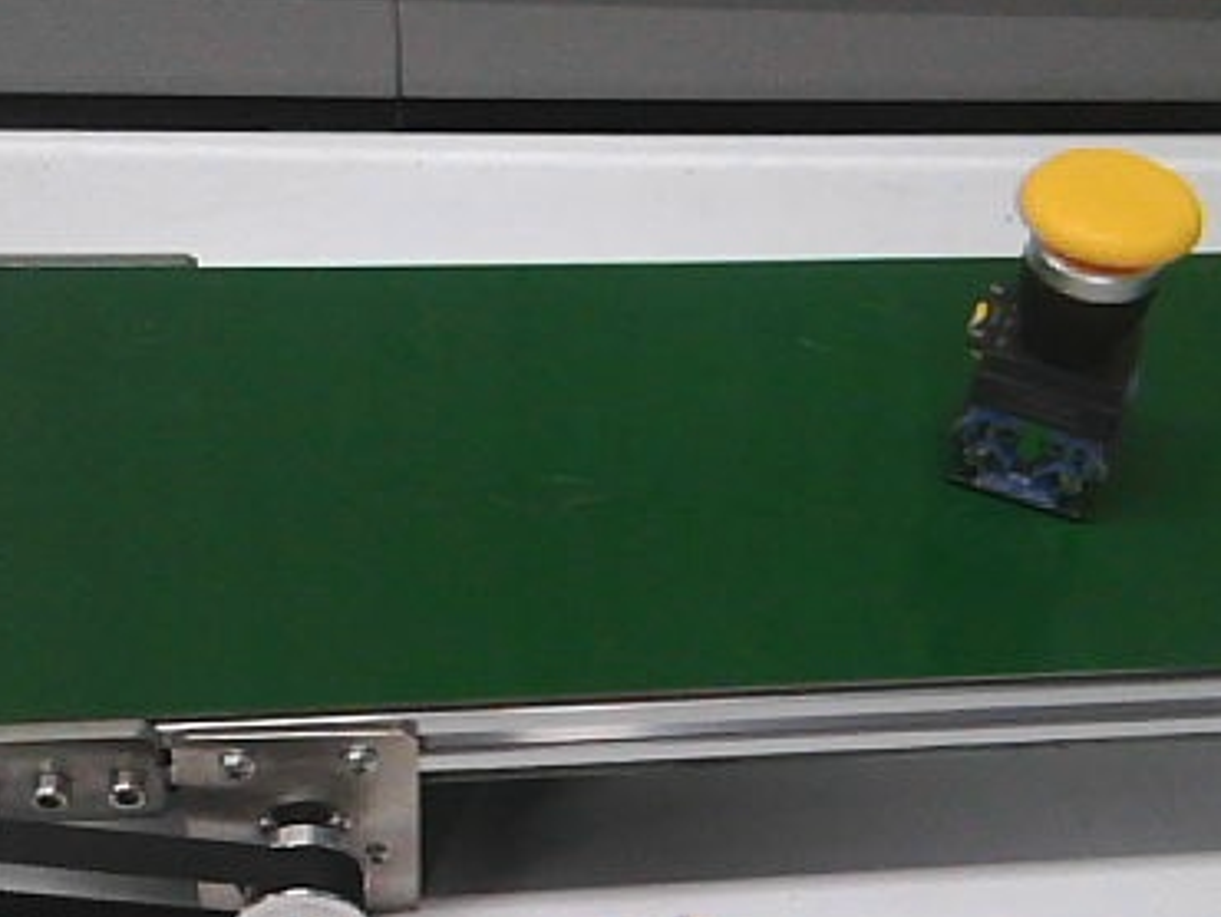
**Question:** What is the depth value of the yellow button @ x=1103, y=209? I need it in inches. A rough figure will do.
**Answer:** 13 in

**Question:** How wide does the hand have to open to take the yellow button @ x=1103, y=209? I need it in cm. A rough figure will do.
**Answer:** 4 cm

